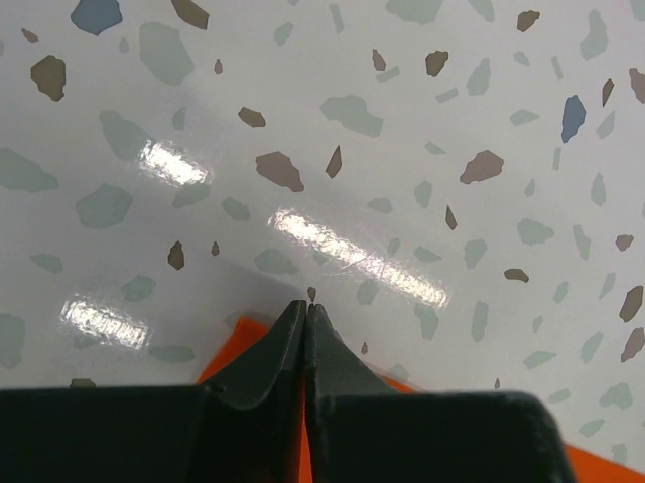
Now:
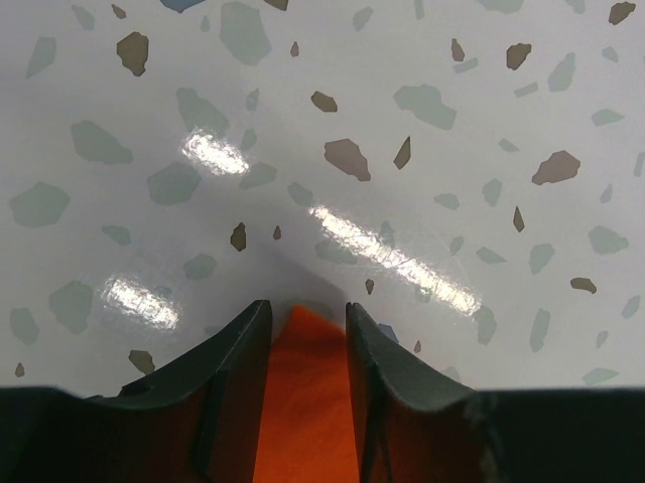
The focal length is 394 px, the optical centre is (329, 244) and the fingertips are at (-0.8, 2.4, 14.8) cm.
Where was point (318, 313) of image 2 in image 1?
[263, 324]
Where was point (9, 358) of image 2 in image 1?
out of view
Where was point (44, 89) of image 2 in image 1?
out of view
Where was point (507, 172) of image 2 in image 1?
[436, 174]
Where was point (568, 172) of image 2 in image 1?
[493, 170]
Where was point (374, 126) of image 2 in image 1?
[303, 138]
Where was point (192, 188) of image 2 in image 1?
[125, 210]
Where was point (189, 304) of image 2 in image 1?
[130, 327]
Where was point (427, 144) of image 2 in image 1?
[357, 152]
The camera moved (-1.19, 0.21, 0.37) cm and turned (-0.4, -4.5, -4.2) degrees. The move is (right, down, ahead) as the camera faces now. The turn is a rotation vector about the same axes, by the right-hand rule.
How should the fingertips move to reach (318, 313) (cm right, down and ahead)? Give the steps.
Same point in image 1: (263, 324)
Lens distortion: small
Corrected for the turn = (263, 324) rotated by (0.4, 4.5, 4.2) degrees = (289, 316)
Shift in x = 289 - 318 = -29 px
Pixels from centre = 289 - 329 = -40 px
Depth = (focal length · move right - pixels from centre · move ahead) / shift = (394 · (-1.19) - (-40) · 0.37) / (-29) = (-468.86 - (-14.8)) / (-29) = -454.06 / (-29) = 15.7 cm
Right of the camera = (x - centre x) · depth / focal length = (318 - 329) · 15.7 / 394 = -0.4 cm
Down from the camera = (y - centre y) · depth / focal length = (313 - 244) · 15.7 / 394 = 2.7 cm
Offset = (right, down, depth) - fingertips = (-0.4, 2.7, 15.7) - (-0.8, 2.4, 14.8) = (0.4, 0.3, 0.9) cm
Between the fingers? yes
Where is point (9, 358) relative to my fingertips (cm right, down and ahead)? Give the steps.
Same point in image 1: out of view, so can't triangulate
Estimated depth ≈ 14.0 cm
Right of the camera = (x - centre x) · depth / focal length = (9 - 329) · 14.0 / 394 = -11.4 cm
Down from the camera = (y - centre y) · depth / focal length = (358 - 244) · 14.0 / 394 = 4.1 cm
Offset = (right, down, depth) - fingertips = (-11.4, 4.1, 14.0) - (-0.8, 2.4, 14.8) = (-10.6, 1.7, -0.8) cm
Between the fingers? no
